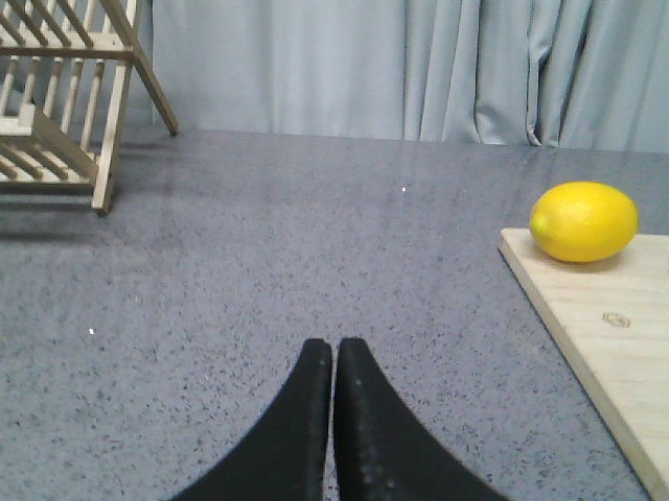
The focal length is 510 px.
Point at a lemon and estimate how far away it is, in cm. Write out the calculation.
Position in the image: (583, 221)
Edge pixels: (584, 181), (584, 262)
Span in pixels = 262 − 181 = 81 px
Real span ≈ 6.5 cm
Depth = focal length × real span ÷ span in pixels = 510 × 6.5 ÷ 81 = 40.9 cm
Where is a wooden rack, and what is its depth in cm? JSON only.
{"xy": [54, 36], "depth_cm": 53.0}
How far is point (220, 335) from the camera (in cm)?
34.7
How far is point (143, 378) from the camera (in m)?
0.310
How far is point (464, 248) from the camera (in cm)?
47.5
